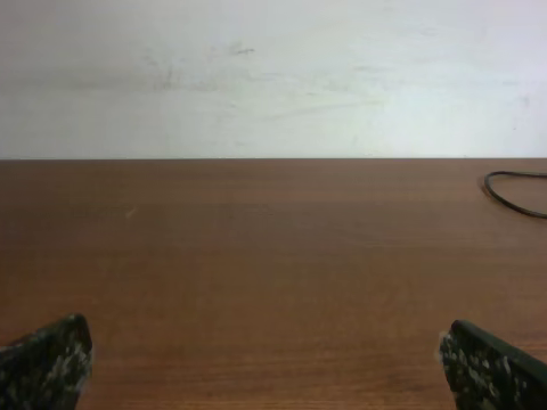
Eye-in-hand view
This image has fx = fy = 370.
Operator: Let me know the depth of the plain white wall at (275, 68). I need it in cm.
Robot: 56.2 cm.
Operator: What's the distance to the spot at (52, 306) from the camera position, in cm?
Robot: 33.8 cm.
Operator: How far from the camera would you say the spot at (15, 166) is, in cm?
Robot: 60.7 cm.
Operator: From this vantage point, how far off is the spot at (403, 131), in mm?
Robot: 609 mm.
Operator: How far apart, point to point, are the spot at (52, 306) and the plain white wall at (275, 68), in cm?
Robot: 42.7 cm.
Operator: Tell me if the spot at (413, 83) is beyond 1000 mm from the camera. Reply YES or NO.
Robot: NO.
